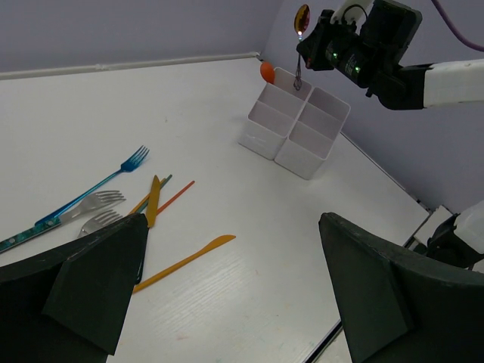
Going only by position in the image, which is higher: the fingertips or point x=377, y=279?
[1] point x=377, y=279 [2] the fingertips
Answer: 2
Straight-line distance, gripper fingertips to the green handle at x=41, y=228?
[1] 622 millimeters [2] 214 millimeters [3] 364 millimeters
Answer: 3
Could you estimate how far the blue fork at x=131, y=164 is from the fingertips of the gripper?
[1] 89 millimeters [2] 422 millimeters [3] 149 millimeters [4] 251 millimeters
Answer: 2
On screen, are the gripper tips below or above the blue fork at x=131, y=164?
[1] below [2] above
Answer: 1
